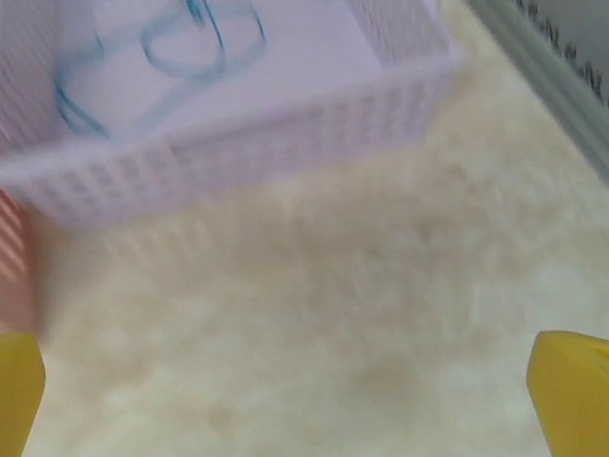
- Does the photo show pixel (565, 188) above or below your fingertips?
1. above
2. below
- 1
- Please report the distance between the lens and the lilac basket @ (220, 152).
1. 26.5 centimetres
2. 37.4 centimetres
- 1
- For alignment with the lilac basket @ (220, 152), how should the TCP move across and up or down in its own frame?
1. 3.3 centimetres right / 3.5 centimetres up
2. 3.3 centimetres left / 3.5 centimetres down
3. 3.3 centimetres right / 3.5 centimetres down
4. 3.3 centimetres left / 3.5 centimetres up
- 2
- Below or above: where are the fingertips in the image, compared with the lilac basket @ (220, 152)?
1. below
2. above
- 1
